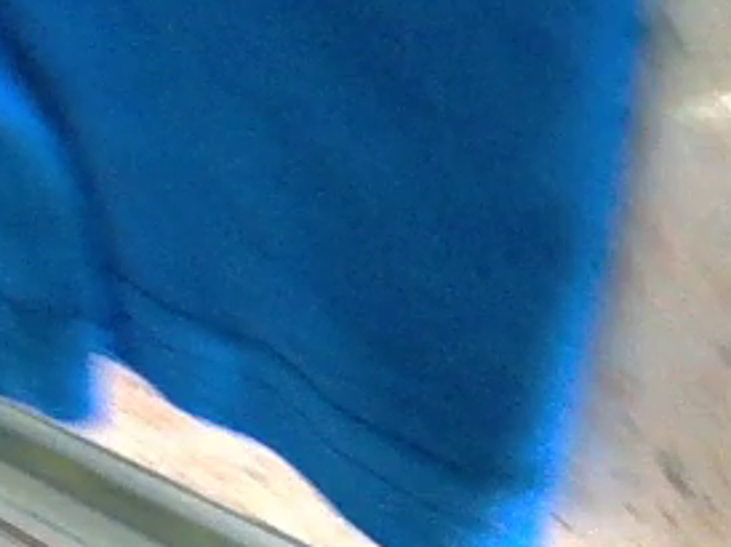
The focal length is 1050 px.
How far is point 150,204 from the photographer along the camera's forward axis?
141 millimetres

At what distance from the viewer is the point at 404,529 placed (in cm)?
13.3

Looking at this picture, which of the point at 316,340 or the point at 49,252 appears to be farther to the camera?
the point at 49,252

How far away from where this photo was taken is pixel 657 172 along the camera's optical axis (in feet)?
0.345

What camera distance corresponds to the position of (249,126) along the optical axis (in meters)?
0.126

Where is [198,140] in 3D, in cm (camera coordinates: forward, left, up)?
(13.1, 2.1, 1.6)

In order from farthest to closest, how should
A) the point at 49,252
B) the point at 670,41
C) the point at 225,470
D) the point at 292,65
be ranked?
the point at 225,470 → the point at 49,252 → the point at 292,65 → the point at 670,41

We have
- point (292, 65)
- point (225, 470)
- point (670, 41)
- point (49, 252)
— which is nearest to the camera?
point (670, 41)

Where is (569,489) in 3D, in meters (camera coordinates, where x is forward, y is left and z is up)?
(0.134, -0.026, -0.027)

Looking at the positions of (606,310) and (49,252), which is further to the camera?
(49,252)

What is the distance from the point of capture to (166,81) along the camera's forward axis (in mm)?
129

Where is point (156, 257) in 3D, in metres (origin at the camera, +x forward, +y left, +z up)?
(0.145, 0.029, 0.002)

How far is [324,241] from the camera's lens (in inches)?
5.00

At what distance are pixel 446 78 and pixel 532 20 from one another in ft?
0.036

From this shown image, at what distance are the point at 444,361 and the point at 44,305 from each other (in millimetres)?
71

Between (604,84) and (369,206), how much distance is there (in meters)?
0.030

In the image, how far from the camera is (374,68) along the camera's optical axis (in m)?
0.113

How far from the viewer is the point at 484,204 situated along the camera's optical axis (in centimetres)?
11.3

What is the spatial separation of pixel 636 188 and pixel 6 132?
8.7 cm

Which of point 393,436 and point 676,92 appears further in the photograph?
point 393,436

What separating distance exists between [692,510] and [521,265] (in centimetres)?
3.7

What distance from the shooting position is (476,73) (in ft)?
0.353
